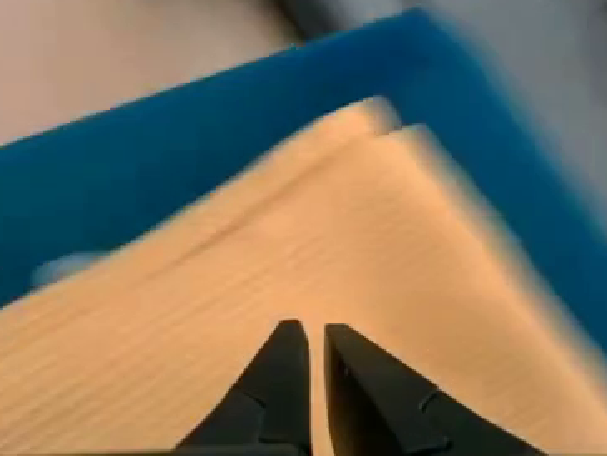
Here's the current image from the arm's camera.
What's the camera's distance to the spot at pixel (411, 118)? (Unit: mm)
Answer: ~167 mm
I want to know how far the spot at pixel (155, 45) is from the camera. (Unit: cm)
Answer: ~21.4 cm
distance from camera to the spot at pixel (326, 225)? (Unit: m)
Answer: ~0.145 m
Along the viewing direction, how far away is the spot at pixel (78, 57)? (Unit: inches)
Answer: ~7.9 in
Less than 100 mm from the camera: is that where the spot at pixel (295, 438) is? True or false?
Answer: true
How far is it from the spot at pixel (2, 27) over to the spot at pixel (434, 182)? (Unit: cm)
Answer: ~16.7 cm
